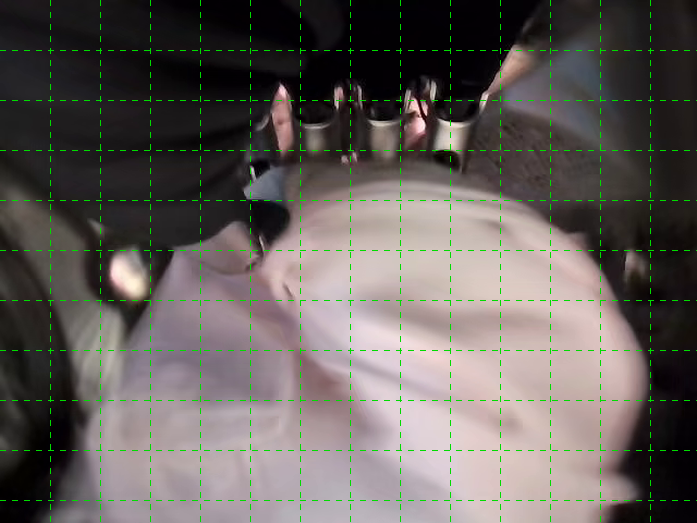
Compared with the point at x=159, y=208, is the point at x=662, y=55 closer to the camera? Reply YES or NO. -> NO
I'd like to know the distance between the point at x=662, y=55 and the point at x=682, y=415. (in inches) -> 5.7
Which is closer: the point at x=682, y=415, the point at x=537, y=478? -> point at x=537, y=478
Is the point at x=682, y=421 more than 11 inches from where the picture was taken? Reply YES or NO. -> NO
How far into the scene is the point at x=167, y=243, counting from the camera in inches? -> 2.9
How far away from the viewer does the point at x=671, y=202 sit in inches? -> 5.9
